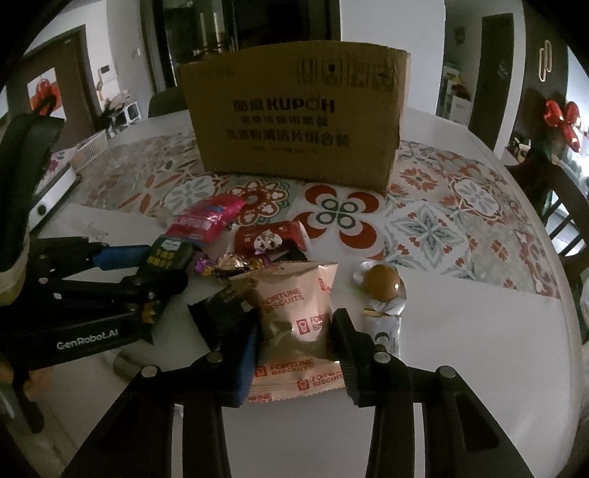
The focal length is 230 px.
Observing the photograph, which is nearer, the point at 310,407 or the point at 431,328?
the point at 310,407

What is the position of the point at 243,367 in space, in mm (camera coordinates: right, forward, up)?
(-19, 69, -39)

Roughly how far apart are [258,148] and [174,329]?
19.5 centimetres

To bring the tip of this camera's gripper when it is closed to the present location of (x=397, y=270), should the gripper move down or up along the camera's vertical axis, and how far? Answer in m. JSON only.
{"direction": "up", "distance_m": 0.023}

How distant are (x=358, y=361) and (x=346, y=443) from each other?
0.236 ft

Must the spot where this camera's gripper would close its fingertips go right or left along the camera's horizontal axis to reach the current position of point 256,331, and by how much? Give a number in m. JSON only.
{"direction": "left", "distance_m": 0.019}

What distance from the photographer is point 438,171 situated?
0.263 m

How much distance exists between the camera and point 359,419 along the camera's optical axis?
0.329 feet

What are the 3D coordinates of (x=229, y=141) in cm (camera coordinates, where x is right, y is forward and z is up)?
(-7.7, 22.7, 12.7)

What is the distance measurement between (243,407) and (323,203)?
18.8cm

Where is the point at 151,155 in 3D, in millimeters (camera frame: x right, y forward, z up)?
(-315, 379, 210)

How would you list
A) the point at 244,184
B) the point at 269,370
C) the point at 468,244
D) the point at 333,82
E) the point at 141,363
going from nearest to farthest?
the point at 269,370 < the point at 141,363 < the point at 333,82 < the point at 468,244 < the point at 244,184

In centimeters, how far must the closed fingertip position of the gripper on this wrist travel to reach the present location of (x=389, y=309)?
5.9

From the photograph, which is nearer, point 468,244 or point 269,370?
point 269,370

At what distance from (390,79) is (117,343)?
247 mm

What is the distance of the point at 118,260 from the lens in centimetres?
13.9

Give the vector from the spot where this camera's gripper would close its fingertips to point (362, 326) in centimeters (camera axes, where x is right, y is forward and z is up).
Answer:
(4.1, 1.0, -1.1)

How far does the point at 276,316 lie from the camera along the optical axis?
3.94 inches

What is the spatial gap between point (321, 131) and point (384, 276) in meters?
0.143

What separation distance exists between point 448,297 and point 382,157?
13.8 centimetres

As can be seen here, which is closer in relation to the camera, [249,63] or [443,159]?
[249,63]

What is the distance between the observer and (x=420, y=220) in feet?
0.654

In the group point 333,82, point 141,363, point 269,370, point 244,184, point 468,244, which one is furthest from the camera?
point 244,184

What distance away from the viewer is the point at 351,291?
0.513ft

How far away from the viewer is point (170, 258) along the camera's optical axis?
0.154 meters

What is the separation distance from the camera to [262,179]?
256 mm

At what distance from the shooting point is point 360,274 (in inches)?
6.46
